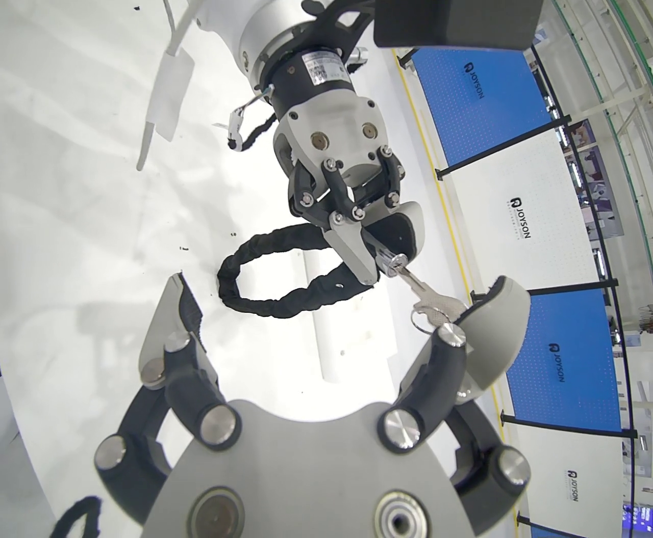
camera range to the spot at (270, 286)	43.4 cm
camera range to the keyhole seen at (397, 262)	17.0 cm
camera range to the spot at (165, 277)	33.3 cm
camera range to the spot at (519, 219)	257.6 cm
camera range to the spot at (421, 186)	248.6 cm
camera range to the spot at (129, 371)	28.8 cm
